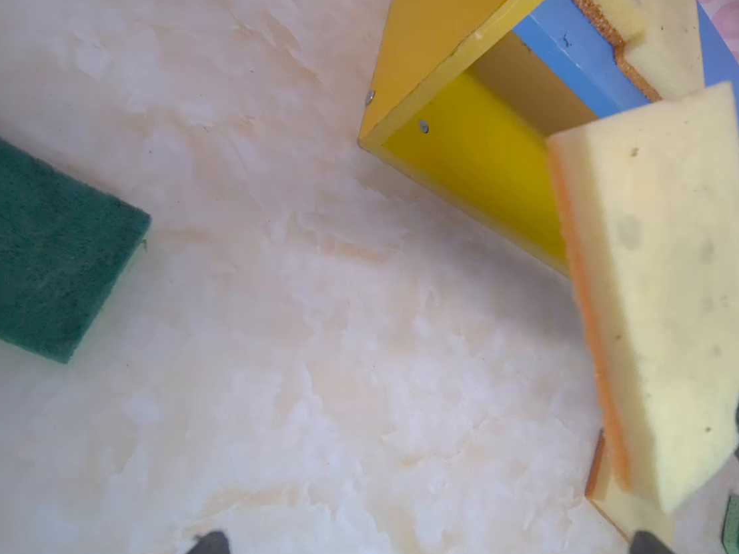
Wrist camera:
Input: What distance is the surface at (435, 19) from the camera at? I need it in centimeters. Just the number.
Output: 27.7
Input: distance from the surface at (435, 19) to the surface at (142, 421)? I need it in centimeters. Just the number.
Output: 26.2
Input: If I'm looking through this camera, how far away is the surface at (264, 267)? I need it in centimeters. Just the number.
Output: 26.9
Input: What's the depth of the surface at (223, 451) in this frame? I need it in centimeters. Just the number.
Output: 23.6
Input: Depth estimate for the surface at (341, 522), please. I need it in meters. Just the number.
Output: 0.257
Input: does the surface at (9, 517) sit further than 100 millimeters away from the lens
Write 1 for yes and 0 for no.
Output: 1
